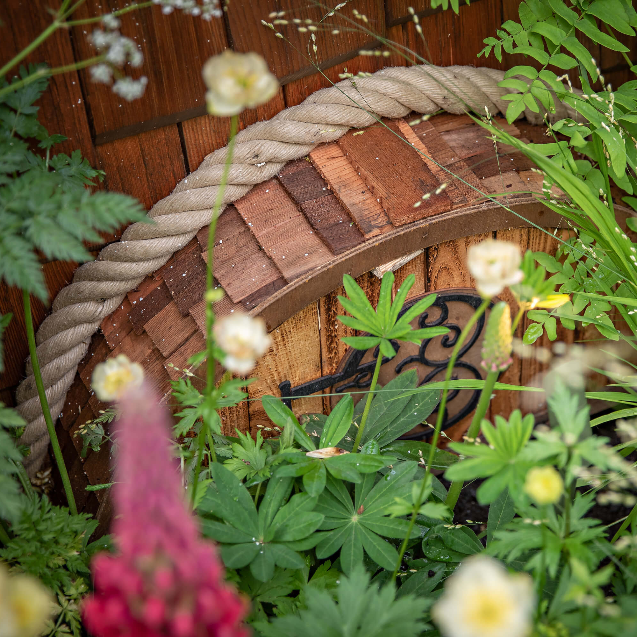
Measure the width of the thick twisted rope seen at x=200, y=199 from the image. The breadth of the thick twisted rope seen at x=200, y=199 is about 50 mm.
Can I get the width of the curved wooden beam seen at x=403, y=246? The width across the curved wooden beam seen at x=403, y=246 works out to 29 mm.
How wide does the black iron scrollwork seen at x=437, y=365 measure? The breadth of the black iron scrollwork seen at x=437, y=365 is about 157 mm.
Depth reading at the thick twisted rope seen at x=200, y=199? The camera is separated from the thick twisted rope seen at x=200, y=199 by 813 mm.
In the actual world, the black iron scrollwork seen at x=437, y=365 is how far from the curved wooden beam seen at x=403, y=246? The 3D distance between the black iron scrollwork seen at x=437, y=365 and the curved wooden beam seen at x=403, y=246 comes to 183 mm.
